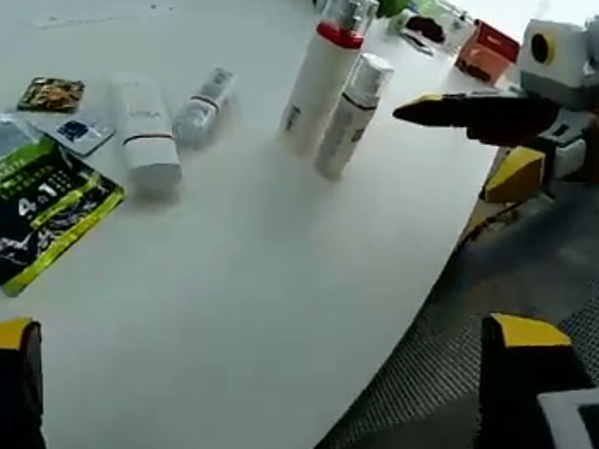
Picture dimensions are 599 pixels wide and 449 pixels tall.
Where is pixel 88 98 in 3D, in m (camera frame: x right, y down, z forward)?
(-0.211, -0.120, 0.304)

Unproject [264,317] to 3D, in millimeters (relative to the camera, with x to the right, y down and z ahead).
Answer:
(-22, 61, 231)

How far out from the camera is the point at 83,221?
21.8 centimetres

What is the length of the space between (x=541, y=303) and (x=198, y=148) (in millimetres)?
328

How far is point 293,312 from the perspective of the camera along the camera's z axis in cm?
24.1

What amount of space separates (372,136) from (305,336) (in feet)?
1.015

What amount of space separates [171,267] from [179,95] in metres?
0.223

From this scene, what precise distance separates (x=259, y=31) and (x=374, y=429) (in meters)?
0.650

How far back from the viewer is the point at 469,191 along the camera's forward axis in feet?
1.508

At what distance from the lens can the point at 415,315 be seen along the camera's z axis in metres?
0.279

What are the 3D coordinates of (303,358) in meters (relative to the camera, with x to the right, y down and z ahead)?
(0.004, 0.085, 0.220)

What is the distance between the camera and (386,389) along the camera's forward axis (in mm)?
228

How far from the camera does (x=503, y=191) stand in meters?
0.194

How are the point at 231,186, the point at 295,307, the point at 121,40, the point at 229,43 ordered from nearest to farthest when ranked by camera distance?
1. the point at 295,307
2. the point at 231,186
3. the point at 121,40
4. the point at 229,43

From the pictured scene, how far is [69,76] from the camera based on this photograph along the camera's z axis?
0.314 metres

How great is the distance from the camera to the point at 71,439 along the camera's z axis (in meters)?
0.132

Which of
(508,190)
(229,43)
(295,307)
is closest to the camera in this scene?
(508,190)

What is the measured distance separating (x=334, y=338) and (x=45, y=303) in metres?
0.183

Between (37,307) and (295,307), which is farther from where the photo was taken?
(295,307)

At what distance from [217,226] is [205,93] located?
14.7 cm

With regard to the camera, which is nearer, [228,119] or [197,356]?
[197,356]

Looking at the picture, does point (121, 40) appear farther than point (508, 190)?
Yes

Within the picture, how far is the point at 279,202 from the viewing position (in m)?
0.310
